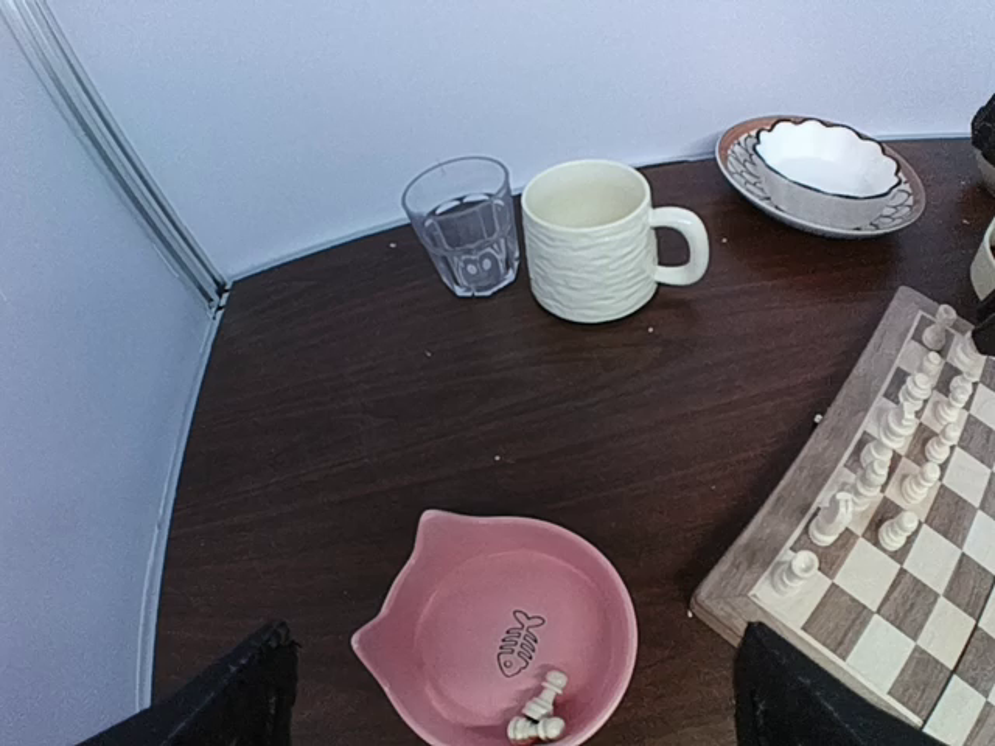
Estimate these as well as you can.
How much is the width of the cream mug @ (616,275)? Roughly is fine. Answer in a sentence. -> Edge to edge, the cream mug @ (616,275) spans 12 centimeters.
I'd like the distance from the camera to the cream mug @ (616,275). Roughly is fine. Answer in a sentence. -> The camera is separated from the cream mug @ (616,275) by 35 centimeters.
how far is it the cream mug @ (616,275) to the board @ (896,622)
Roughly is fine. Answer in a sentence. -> The distance from the cream mug @ (616,275) to the board @ (896,622) is 27 centimeters.
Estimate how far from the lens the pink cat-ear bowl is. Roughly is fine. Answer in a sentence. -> The pink cat-ear bowl is at a depth of 27 centimeters.
